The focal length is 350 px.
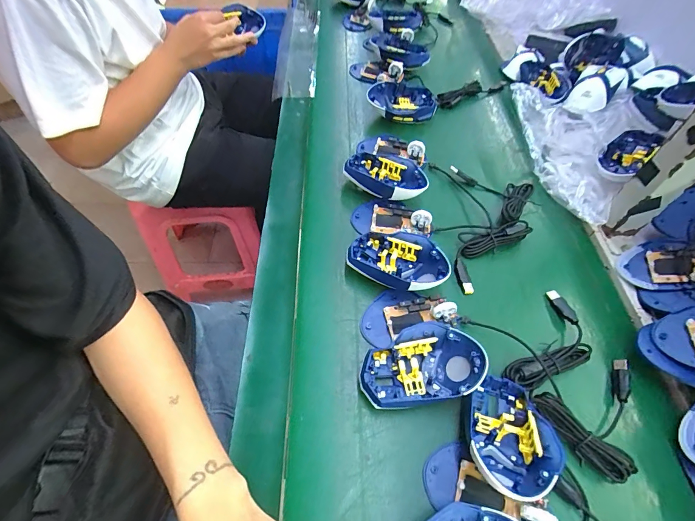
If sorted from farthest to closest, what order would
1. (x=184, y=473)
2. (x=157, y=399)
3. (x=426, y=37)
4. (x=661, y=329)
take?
(x=426, y=37) → (x=661, y=329) → (x=157, y=399) → (x=184, y=473)

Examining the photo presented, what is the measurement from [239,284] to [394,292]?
742 mm

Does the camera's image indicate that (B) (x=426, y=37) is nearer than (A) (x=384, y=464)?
No

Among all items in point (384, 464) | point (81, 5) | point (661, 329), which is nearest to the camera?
point (384, 464)

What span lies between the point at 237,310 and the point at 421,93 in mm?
469

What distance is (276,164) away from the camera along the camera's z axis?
1.792 ft

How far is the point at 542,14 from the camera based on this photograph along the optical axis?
779mm

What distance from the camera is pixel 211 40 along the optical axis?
0.628 m

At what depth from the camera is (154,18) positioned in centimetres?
67.9

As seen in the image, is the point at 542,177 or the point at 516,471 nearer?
the point at 516,471

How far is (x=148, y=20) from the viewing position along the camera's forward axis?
63.6 cm

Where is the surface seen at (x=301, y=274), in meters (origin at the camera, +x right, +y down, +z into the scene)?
(-0.057, 0.018, 0.433)

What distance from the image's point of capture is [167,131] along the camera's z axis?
2.321ft

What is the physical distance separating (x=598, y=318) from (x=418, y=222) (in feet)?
0.791

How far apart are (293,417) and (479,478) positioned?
0.583 ft

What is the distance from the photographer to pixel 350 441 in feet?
1.101

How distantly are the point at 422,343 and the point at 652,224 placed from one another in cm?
35.7

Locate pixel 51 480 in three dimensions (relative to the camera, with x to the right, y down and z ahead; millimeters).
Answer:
(-235, 174, 279)

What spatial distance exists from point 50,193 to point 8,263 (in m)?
0.055

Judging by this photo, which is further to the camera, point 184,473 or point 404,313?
point 404,313

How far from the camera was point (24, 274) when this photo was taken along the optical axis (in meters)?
0.250

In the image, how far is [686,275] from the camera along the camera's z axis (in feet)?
1.329

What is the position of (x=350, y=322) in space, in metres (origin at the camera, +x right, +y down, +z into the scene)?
(0.004, 0.071, 0.403)
